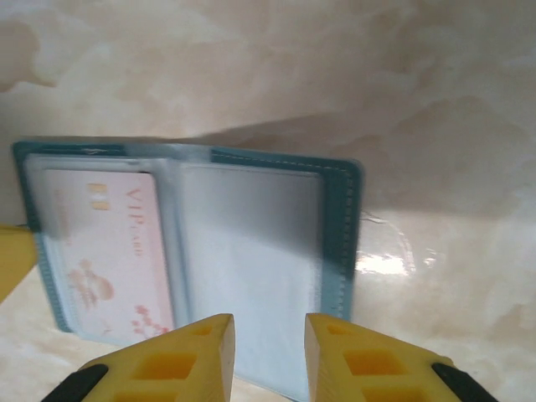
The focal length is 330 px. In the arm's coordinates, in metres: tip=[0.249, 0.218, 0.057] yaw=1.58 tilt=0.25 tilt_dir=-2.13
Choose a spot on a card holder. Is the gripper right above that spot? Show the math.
Card holder: at (252, 230)
Going straight down, the gripper lands at: (294, 251)
Offset right in the image ≈ -0.018 m
Offset up in the image ≈ 0.008 m
Image right, in the arm's axes = (cos(yaw), sin(yaw)) = (cos(1.58), sin(1.58)) = (-0.009, 1.000)
Image up, in the arm's axes = (-sin(yaw), cos(yaw)) = (-1.000, -0.009)
Move = offset right × image right + offset up × image up = -0.018 × (-0.009, 1.000) + 0.008 × (-1.000, -0.009) = (-0.008, -0.018) m
Goal = tip + move = (0.249, 0.218) + (-0.008, -0.018) = (0.241, 0.200) m
Length of the move = √((-0.008)² + (-0.018)²) = 0.01970 m
Lined up (within 0.02 m)? 0.01970 < 0.02, so yes
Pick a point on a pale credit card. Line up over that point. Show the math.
Pale credit card: at (109, 243)
Going straight down, the gripper lands at: (294, 251)
Offset right in the image ≈ -0.080 m
Offset up in the image ≈ 0.002 m
Image right, in the arm's axes = (cos(yaw), sin(yaw)) = (cos(1.58), sin(1.58)) = (-0.009, 1.000)
Image up, in the arm's axes = (-sin(yaw), cos(yaw)) = (-1.000, -0.009)
Move = offset right × image right + offset up × image up = -0.080 × (-0.009, 1.000) + 0.002 × (-1.000, -0.009) = (-0.001, -0.080) m
Goal = tip + move = (0.249, 0.218) + (-0.001, -0.080) = (0.248, 0.138) m
Length of the move = √((-0.001)² + (-0.080)²) = 0.080 m
Already lined up (within 0.02 m)? 0.080 ≥ 0.02, so no
